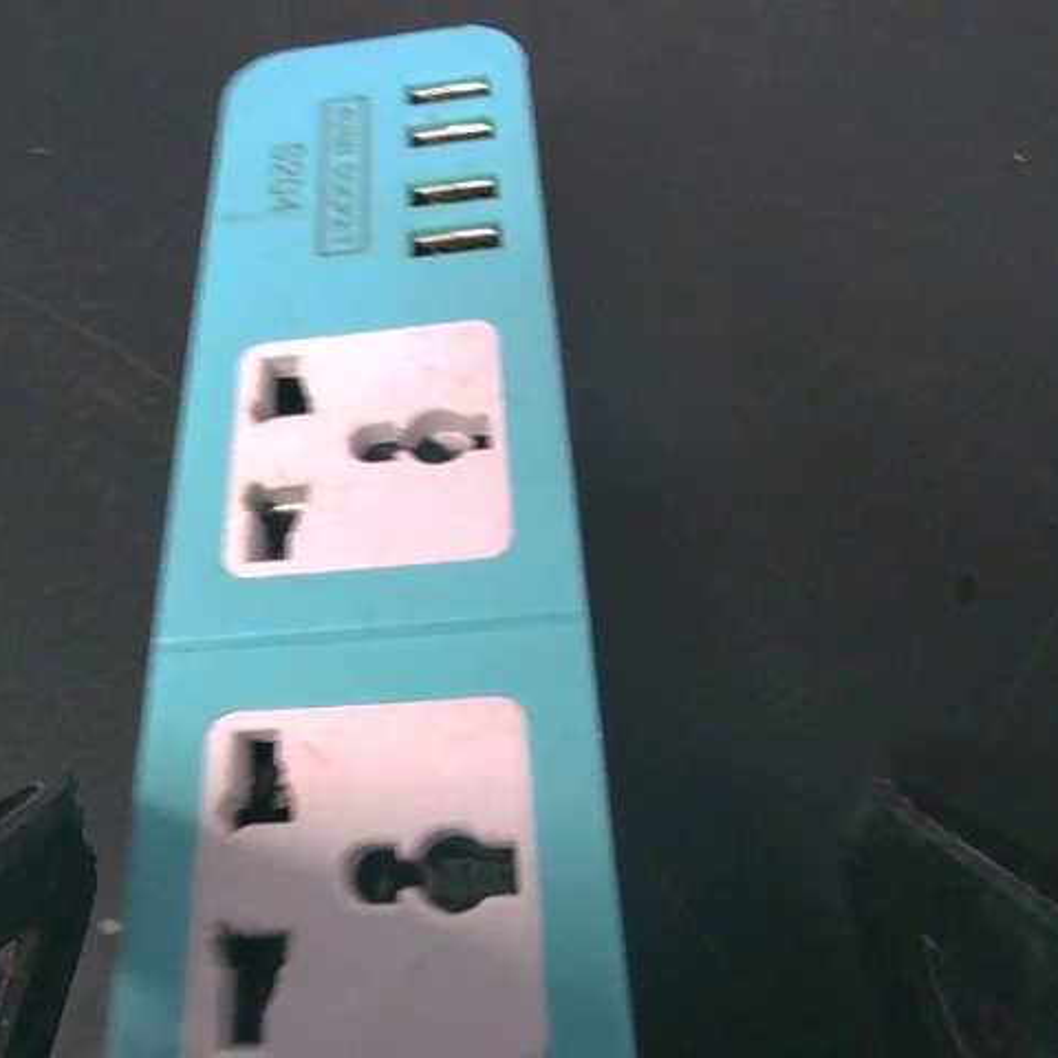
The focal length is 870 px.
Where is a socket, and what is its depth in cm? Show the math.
Pixel: (369, 926)
Opposite edges: (197, 877), (536, 877)
Apparent size = 536 - 197 = 339 px
Actual size ≈ 3.1 cm
Depth = focal length · actual size / apparent size = 870 · 3.1 / 339 = 8.0 cm
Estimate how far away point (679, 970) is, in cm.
10.3
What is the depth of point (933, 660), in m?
0.116
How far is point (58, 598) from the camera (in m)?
0.135
